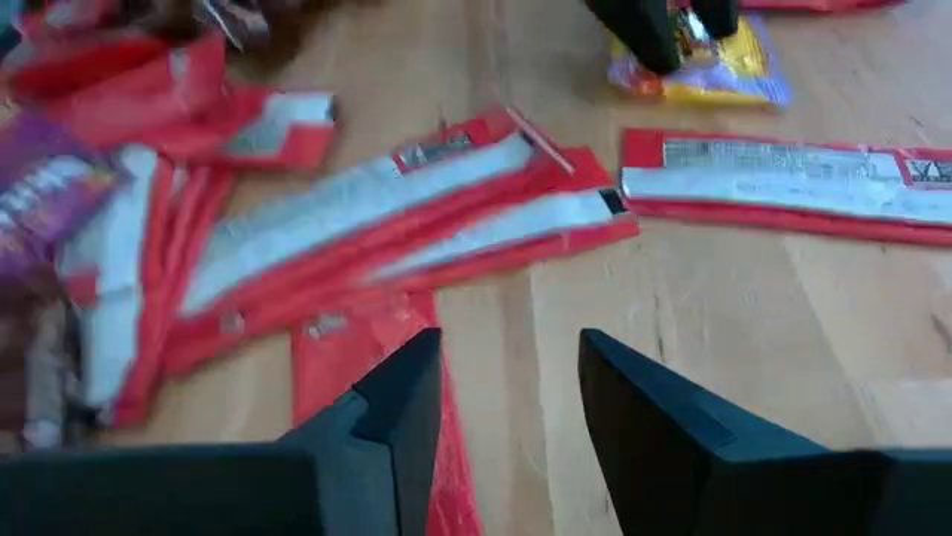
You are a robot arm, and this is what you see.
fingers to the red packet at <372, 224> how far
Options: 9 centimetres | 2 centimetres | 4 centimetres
9 centimetres

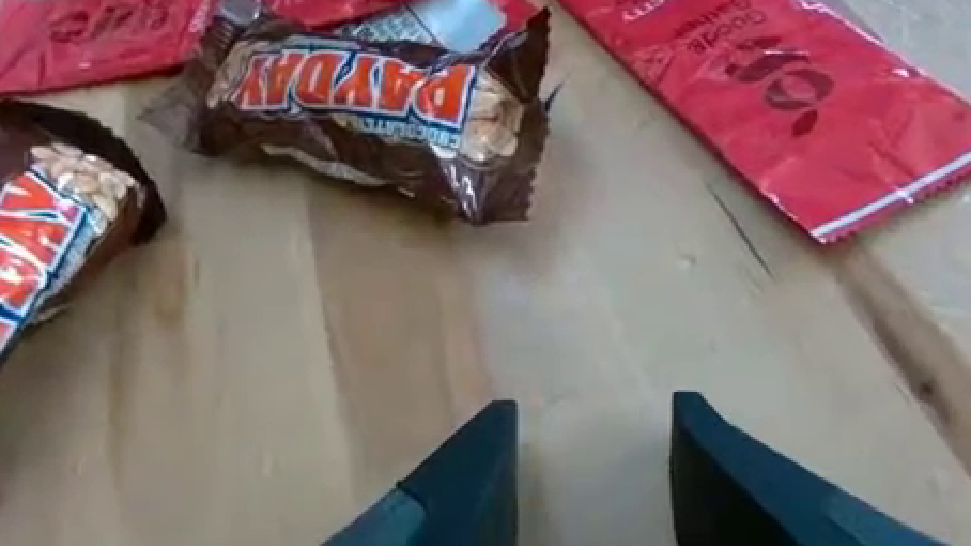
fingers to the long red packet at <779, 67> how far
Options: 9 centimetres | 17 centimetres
9 centimetres

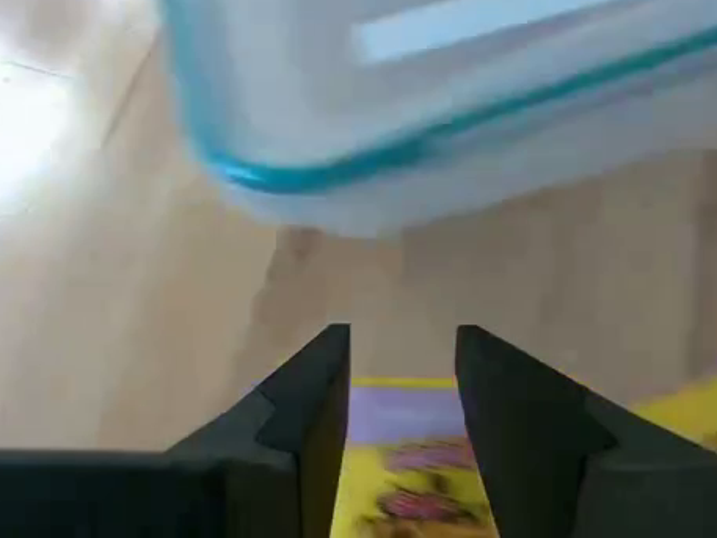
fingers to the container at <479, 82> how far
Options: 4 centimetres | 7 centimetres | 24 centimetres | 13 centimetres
13 centimetres

